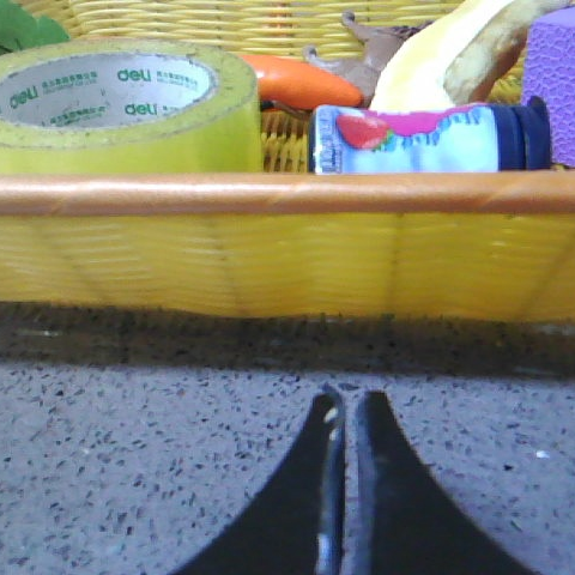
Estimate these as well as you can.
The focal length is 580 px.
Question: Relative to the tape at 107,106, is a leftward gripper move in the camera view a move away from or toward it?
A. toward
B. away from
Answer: A

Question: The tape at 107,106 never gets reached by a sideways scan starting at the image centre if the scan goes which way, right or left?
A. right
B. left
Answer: A

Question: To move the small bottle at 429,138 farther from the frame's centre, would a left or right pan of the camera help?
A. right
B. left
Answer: B

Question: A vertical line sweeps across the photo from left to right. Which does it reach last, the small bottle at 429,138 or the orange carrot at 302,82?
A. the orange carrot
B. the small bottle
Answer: B

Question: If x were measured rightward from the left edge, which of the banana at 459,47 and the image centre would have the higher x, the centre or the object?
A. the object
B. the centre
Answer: A

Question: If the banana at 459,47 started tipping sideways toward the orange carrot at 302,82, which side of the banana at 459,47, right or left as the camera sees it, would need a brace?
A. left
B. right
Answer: A

